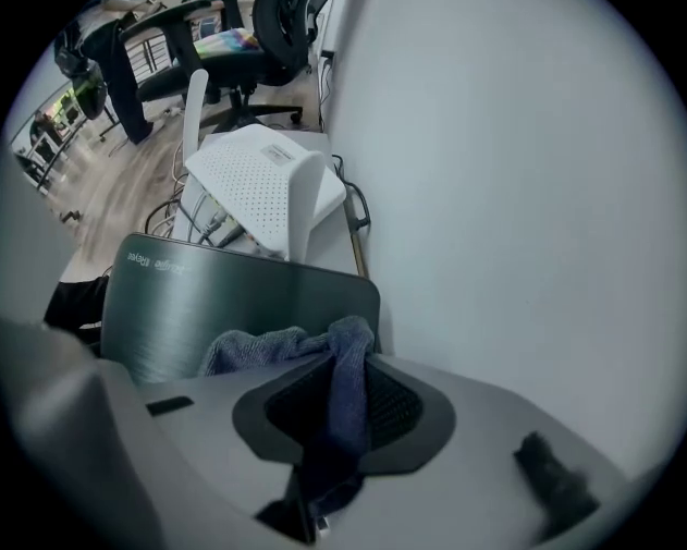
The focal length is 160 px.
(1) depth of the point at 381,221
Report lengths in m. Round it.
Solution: about 0.22 m
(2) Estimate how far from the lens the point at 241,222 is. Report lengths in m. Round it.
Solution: about 0.13 m
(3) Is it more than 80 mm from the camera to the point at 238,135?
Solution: yes
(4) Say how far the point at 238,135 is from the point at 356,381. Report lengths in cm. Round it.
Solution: about 29 cm
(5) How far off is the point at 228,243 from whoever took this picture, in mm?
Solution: about 135 mm
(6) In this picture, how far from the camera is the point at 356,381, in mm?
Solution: about 91 mm
